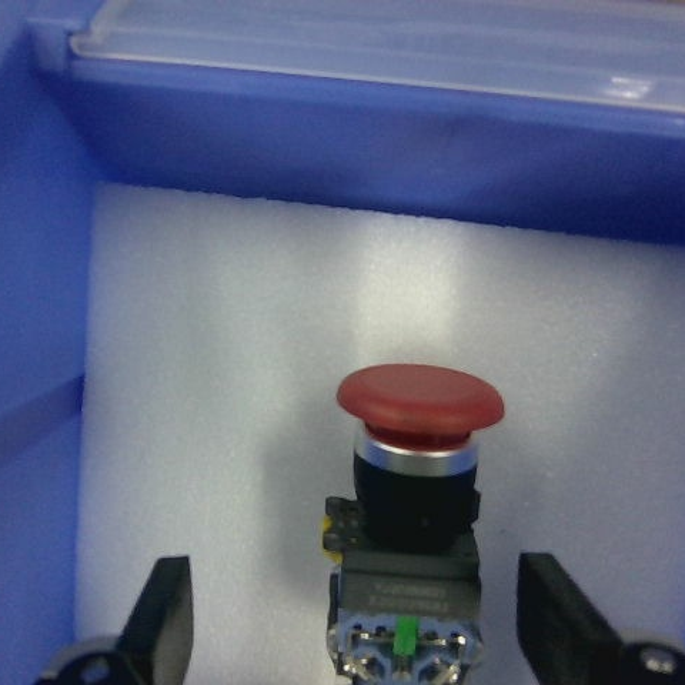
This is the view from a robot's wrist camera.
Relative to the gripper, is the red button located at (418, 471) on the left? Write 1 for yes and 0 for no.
0
